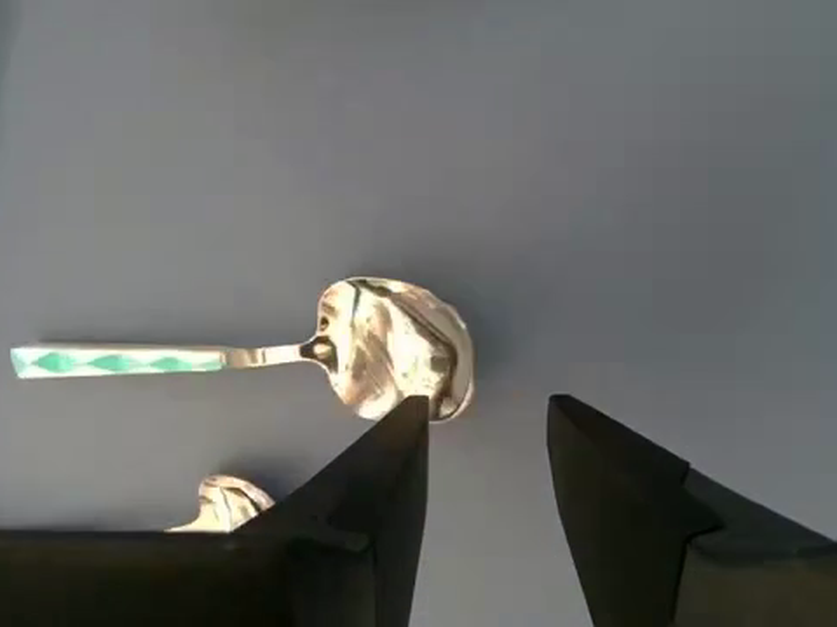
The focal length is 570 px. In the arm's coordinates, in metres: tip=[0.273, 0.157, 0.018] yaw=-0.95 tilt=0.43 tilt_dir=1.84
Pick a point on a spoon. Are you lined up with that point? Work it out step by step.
Spoon: pixel (391, 349)
Where the gripper would land: (520, 380)
Error right in the image ≈ -0.028 m
Error up in the image ≈ 0.008 m
Image right, in the arm's axes = (cos(yaw), sin(yaw)) = (cos(-0.95), sin(-0.95)) = (0.582, -0.813)
Image up, in the arm's axes = (-sin(yaw), cos(yaw)) = (0.813, 0.582)
Move = error right * image right + error up * image up = -0.028 * (0.582, -0.813) + 0.008 * (0.813, 0.582) = (-0.010, 0.027) m
Goal = tip + move = (0.273, 0.157) + (-0.010, 0.027) = (0.263, 0.184) m
Distance to move = sqrt((-0.010)^2 + 0.027^2) = 0.029 m
Lined up (within 0.02 m)? 0.029 >= 0.02, so no
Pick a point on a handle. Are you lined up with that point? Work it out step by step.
Handle: pixel (42, 359)
Where the gripper would land: (520, 380)
Error right in the image ≈ -0.169 m
Error up in the image ≈ -0.012 m (as if seen from straight overhead; perspective puts the point's pixel above the landing spot)
Image right, in the arm's axes = (cos(yaw), sin(yaw)) = (cos(-0.95), sin(-0.95)) = (0.582, -0.813)
Image up, in the arm's axes = (-sin(yaw), cos(yaw)) = (0.813, 0.582)
Move = error right * image right + error up * image up = -0.169 * (0.582, -0.813) + (-0.012) * (0.813, 0.582) = (-0.108, 0.130) m
Goal = tip + move = (0.273, 0.157) + (-0.108, 0.130) = (0.165, 0.287) m
Distance to move = sqrt((-0.108)^2 + 0.130^2) = 0.169 m
Lined up (within 0.02 m)? 0.169 >= 0.02, so no
